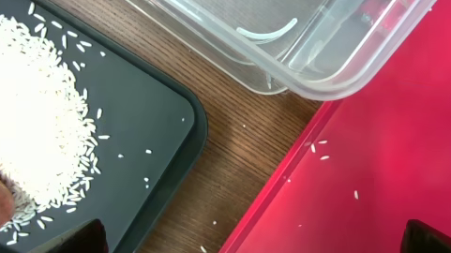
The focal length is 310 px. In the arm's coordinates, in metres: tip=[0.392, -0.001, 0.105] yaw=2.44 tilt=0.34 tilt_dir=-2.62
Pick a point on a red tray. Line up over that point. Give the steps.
Red tray: pixel (440, 146)
Going straight down, the gripper lands at: (235, 153)
Gap right in the picture ~ 0.149 m
Gap up in the picture ~ 0.004 m
Picture right, in the arm's axes = (cos(yaw), sin(yaw)) = (cos(2.44), sin(2.44)) = (-0.764, 0.645)
Picture up, in the arm's axes = (-sin(yaw), cos(yaw)) = (-0.645, -0.764)
Move = gap right * picture right + gap up * picture up = 0.149 * (-0.764, 0.645) + 0.004 * (-0.645, -0.764) = (-0.116, 0.093) m
Goal = tip + move = (0.392, -0.001) + (-0.116, 0.093) = (0.276, 0.092) m
Distance to move = sqrt((-0.116)**2 + 0.093**2) = 0.149 m
Lined up to begin with (within 0.02 m)? 0.149 >= 0.02, so no
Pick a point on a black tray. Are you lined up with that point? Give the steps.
Black tray: pixel (153, 119)
Going straight down, the gripper lands at: (235, 153)
Gap right in the picture ~ -0.053 m
Gap up in the picture ~ 0.024 m
Picture right, in the arm's axes = (cos(yaw), sin(yaw)) = (cos(2.44), sin(2.44)) = (-0.764, 0.645)
Picture up, in the arm's axes = (-sin(yaw), cos(yaw)) = (-0.645, -0.764)
Move = gap right * picture right + gap up * picture up = -0.053 * (-0.764, 0.645) + 0.024 * (-0.645, -0.764) = (0.025, -0.053) m
Goal = tip + move = (0.392, -0.001) + (0.025, -0.053) = (0.417, -0.054) m
Distance to move = sqrt(0.025**2 + (-0.053)**2) = 0.059 m
Lined up (within 0.02 m)? 0.059 >= 0.02, so no
